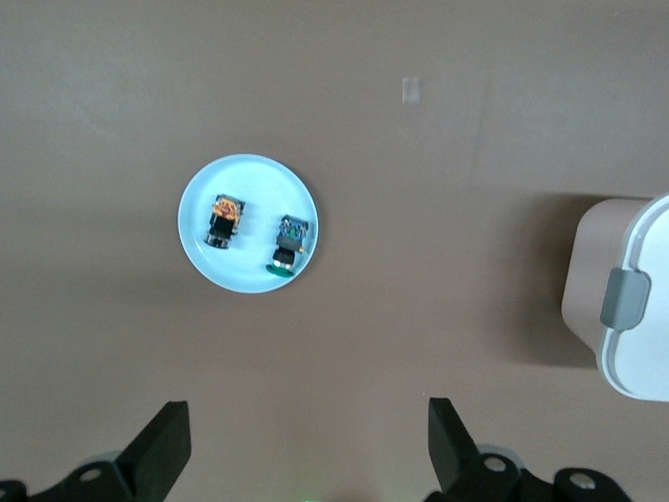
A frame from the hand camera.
Would you mind estimating how wide the light blue plate is, in cm? Digits only. Answer: 18.6
